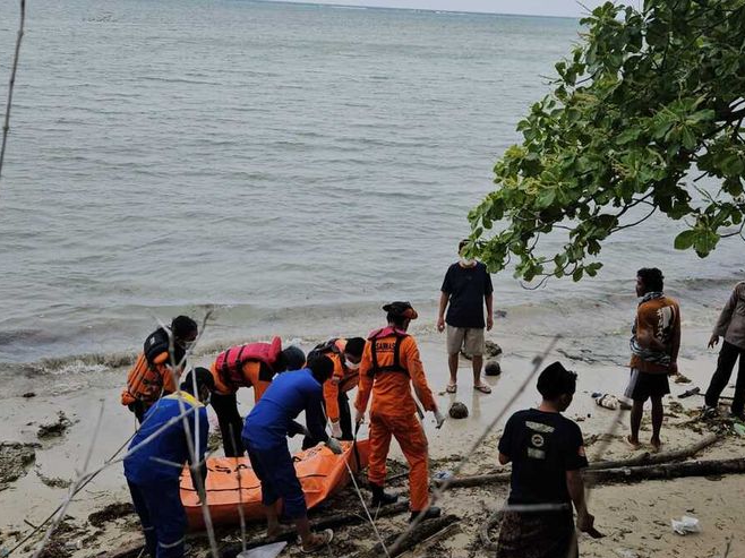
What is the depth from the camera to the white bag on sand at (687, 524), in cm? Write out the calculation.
Opposite edges: (670, 525), (699, 525)
True size across the view ≈ 22.8 cm
Size in the image = 699 - 670 = 29 px
Focal length ≈ 850 px
Depth = focal length * true size / size in the image = 850 * 22.8 / 29 = 668.3 cm
